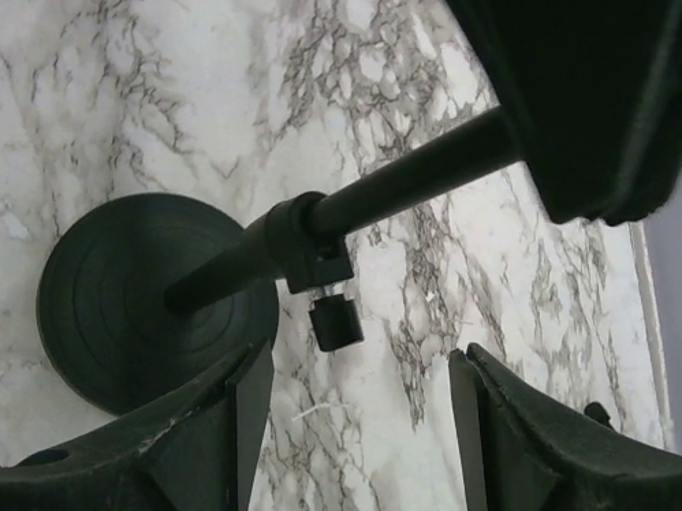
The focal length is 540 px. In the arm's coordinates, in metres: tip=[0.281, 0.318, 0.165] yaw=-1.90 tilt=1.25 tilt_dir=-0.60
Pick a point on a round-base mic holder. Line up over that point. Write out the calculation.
Round-base mic holder: pixel (116, 344)
Where the gripper would land: (341, 361)
Gap right in the picture: about -0.036 m
Gap up in the picture: about 0.019 m
Picture right, in the arm's axes = (cos(yaw), sin(yaw)) = (cos(-1.90), sin(-1.90)) = (-0.323, -0.946)
Picture up, in the arm's axes = (-sin(yaw), cos(yaw)) = (0.946, -0.323)
Move = gap right * picture right + gap up * picture up = -0.036 * (-0.323, -0.946) + 0.019 * (0.946, -0.323) = (0.030, 0.028) m
Target = tip + move = (0.281, 0.318) + (0.030, 0.028) = (0.311, 0.346) m
Distance to move = sqrt(0.030^2 + 0.028^2) = 0.041 m
Lined up before moving (within 0.02 m)? 0.041 >= 0.02, so no
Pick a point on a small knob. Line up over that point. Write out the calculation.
Small knob: pixel (335, 323)
Where the gripper would land: (341, 361)
Gap right in the picture: about -0.005 m
Gap up in the picture: about 0.010 m
Picture right, in the arm's axes = (cos(yaw), sin(yaw)) = (cos(-1.90), sin(-1.90)) = (-0.323, -0.946)
Picture up, in the arm's axes = (-sin(yaw), cos(yaw)) = (0.946, -0.323)
Move = gap right * picture right + gap up * picture up = -0.005 * (-0.323, -0.946) + 0.010 * (0.946, -0.323) = (0.011, 0.001) m
Target = tip + move = (0.281, 0.318) + (0.011, 0.001) = (0.292, 0.319) m
Distance to move = sqrt(0.011^2 + 0.001^2) = 0.011 m
Lined up before moving (within 0.02 m)? 0.011 < 0.02, so yes
